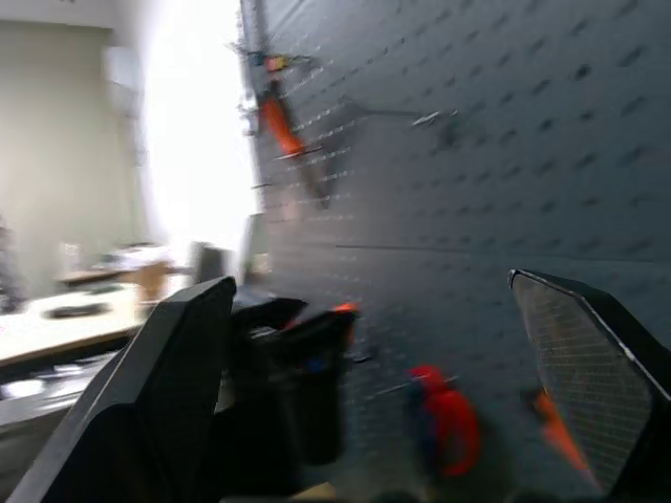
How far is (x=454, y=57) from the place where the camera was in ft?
1.084

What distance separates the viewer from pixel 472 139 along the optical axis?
0.329m

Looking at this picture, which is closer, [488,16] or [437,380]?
[488,16]

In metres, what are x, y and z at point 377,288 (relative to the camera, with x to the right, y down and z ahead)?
(0.054, 0.043, 0.487)

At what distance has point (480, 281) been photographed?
35.2cm

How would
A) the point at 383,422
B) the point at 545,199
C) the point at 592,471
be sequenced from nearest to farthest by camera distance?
1. the point at 592,471
2. the point at 545,199
3. the point at 383,422

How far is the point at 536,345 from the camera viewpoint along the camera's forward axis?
0.098 meters

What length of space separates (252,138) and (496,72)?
47.8cm

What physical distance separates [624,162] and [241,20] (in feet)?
1.960

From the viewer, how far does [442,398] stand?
0.400 m

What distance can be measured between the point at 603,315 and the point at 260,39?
0.645 m

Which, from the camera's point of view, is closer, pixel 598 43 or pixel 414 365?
pixel 598 43

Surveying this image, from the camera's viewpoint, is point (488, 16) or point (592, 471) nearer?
point (592, 471)

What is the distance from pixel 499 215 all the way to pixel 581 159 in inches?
2.85

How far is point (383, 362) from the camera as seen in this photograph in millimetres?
504

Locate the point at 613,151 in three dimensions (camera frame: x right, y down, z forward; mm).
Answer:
(169, -61, 246)

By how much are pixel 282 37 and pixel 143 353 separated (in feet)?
1.919

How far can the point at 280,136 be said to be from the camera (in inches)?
23.75

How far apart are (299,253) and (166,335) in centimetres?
57.9

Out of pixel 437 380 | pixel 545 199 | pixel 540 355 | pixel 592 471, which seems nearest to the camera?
pixel 592 471

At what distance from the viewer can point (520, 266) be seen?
315 millimetres

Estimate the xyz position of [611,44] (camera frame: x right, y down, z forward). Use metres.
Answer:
(0.162, -0.121, 0.238)

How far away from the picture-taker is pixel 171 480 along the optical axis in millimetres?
66
